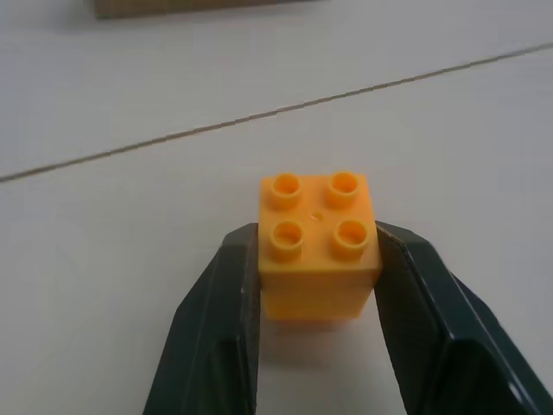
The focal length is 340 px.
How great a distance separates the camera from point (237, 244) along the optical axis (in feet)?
0.268

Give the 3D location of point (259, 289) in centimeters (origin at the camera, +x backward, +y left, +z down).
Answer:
(-8.7, 0.4, 2.1)

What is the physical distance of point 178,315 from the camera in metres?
0.065

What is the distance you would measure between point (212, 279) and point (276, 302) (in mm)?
31

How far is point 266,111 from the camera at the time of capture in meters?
0.192

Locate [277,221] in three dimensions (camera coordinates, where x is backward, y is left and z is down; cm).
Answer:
(-8.4, 0.0, 0.3)

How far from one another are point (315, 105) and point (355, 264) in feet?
0.449

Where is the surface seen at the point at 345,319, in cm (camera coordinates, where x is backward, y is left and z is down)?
(-10.1, -2.0, 3.3)

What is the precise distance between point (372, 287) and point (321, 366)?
26 mm

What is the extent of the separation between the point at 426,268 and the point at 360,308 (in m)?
0.036

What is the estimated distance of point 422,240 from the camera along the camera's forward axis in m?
0.077

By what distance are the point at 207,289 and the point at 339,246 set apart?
3.2 centimetres

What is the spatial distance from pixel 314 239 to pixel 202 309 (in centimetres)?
3.4

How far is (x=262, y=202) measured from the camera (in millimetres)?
94

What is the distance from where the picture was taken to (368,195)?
0.093 metres

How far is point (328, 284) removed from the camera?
0.286 ft

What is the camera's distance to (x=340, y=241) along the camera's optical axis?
80mm

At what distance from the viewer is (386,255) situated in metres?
0.081
